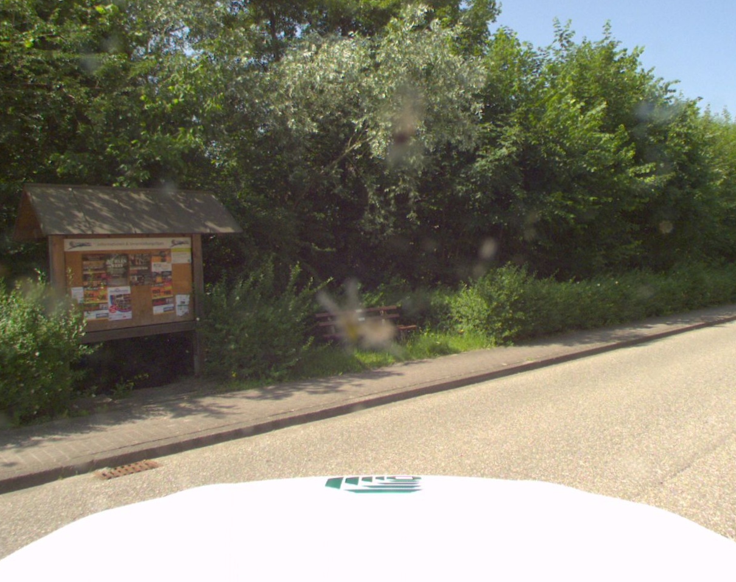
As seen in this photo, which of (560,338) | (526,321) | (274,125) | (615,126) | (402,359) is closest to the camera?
(402,359)

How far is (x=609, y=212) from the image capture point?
16.4m

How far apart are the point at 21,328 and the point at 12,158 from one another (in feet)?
13.0

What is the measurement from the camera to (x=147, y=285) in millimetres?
8067

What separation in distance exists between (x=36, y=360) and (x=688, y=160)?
57.4 feet

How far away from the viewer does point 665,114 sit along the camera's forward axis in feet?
62.7

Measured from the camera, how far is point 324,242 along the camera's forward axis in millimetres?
14010

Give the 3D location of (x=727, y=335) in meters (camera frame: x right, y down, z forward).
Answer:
(8.05, 0.97, 13.38)

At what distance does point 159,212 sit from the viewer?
306 inches

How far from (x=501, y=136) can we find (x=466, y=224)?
2217mm

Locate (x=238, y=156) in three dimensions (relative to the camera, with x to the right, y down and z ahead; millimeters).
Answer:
(-2751, -2819, 12311)

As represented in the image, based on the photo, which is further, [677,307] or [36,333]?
[677,307]

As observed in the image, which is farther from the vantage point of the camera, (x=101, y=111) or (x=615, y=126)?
(x=615, y=126)

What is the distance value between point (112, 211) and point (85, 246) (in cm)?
57

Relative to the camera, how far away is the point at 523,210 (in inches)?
525

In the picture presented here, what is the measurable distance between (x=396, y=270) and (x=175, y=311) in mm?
7180

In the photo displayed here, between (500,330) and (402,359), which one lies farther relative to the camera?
(500,330)

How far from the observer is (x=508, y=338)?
11617 mm

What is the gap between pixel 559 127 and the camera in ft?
45.3

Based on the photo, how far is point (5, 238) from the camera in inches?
308

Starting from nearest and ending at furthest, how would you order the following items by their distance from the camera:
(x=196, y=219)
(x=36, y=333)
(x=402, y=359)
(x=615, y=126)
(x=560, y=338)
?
(x=36, y=333), (x=196, y=219), (x=402, y=359), (x=560, y=338), (x=615, y=126)

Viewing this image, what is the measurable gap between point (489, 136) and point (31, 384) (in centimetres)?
1069

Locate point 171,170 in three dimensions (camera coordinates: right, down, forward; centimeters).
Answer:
(-306, -187, 909)
